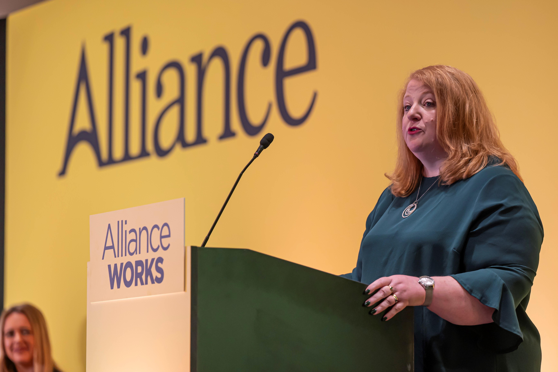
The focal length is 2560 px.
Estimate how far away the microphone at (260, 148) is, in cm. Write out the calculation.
Opposite edges: (272, 134), (200, 246)
Real size across the line of sight ≈ 32.6 cm
Size in pixels = √((272 − 200)² + (246 − 134)²) = 133 px
Depth = focal length × real size / size in pixels = 2560 × 32.6 / 133 = 627.5 cm
